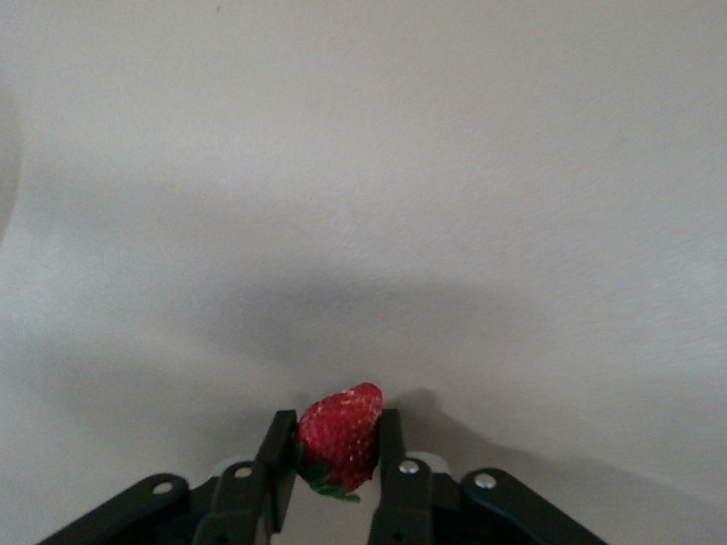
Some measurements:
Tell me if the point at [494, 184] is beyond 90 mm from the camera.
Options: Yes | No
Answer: Yes
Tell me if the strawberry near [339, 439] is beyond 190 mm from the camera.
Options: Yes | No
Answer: No
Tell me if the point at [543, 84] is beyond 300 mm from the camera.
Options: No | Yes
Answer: No
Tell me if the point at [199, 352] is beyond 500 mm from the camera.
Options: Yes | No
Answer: No
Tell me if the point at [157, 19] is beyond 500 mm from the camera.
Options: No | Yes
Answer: No
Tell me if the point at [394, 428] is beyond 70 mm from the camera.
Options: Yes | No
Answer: Yes
